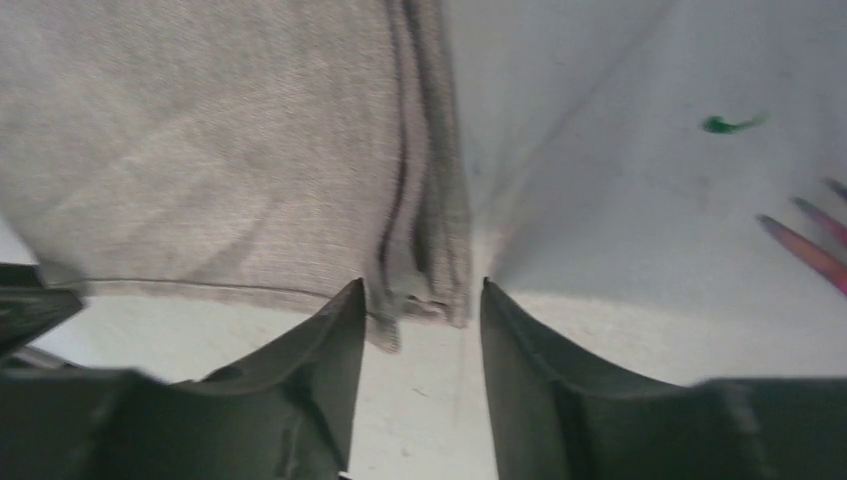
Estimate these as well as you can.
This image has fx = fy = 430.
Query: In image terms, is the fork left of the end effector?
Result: no
